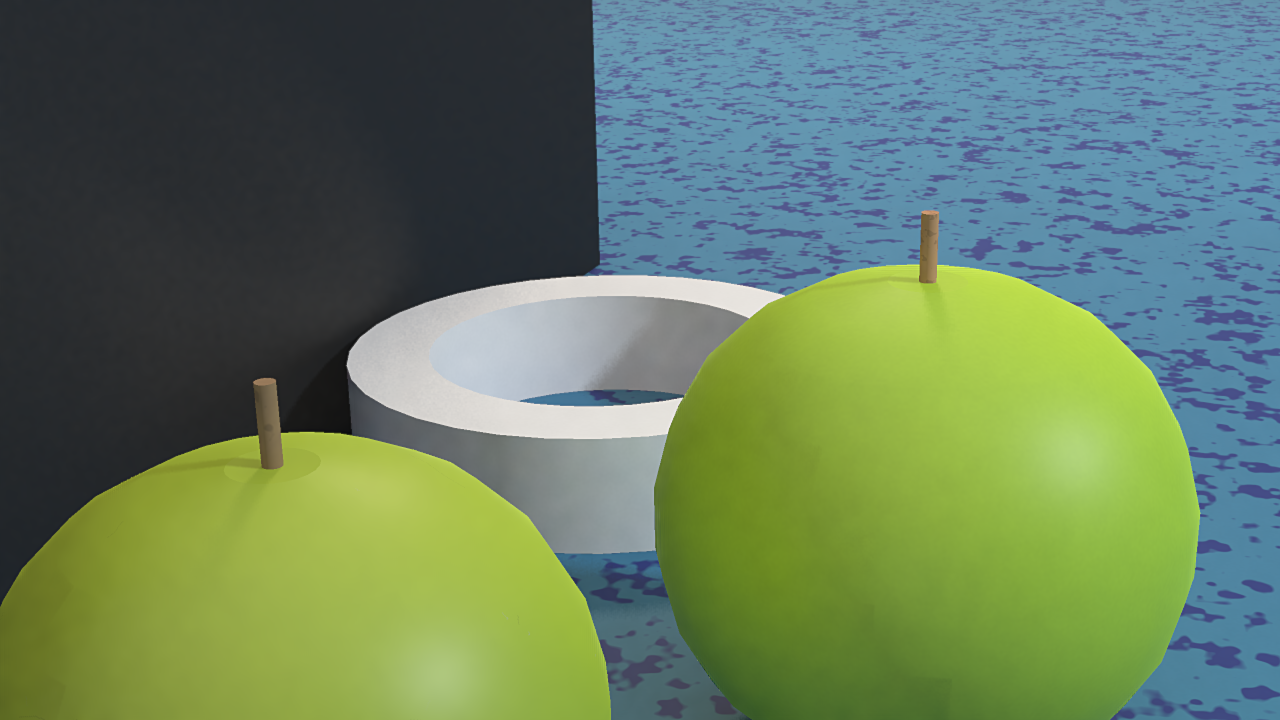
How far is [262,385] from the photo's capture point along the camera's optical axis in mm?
195

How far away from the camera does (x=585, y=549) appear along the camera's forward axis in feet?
1.11

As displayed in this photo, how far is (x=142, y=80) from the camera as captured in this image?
1.040 feet

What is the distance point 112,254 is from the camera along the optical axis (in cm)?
31.4

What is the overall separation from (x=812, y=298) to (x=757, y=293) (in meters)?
0.17

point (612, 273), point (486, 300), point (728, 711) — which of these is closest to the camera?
point (728, 711)

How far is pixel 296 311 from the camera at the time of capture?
14.72 inches

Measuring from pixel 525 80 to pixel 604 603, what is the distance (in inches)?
7.68

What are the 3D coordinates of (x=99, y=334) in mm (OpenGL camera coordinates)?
(-97, 5, -313)

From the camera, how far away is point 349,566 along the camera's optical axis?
18.5 centimetres

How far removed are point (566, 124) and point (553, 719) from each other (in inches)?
12.83

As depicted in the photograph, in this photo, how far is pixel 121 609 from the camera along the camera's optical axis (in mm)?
181

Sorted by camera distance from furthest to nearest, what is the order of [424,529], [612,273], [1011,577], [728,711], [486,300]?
[612,273]
[486,300]
[728,711]
[1011,577]
[424,529]

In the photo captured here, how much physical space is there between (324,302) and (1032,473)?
0.661ft

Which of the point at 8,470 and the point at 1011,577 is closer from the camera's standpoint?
the point at 1011,577

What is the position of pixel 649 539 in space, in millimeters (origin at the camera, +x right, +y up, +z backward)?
(2, -35, -339)

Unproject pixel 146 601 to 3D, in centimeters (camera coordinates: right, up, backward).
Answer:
(-5.1, -2.5, -18.1)

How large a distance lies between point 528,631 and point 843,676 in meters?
0.06

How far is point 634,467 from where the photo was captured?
333 millimetres

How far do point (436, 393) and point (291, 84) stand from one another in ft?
0.23

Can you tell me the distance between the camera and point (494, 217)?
0.46 m

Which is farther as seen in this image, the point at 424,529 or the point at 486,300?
the point at 486,300

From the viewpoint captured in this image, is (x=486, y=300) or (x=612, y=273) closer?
(x=486, y=300)
